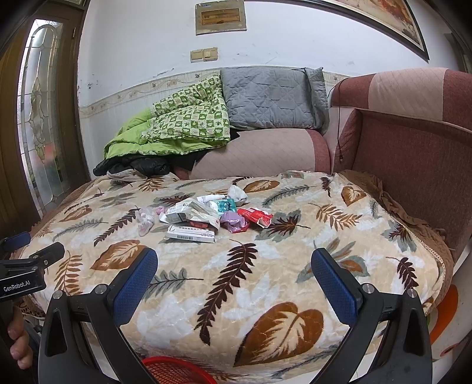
green quilt position in the image: (182, 124)
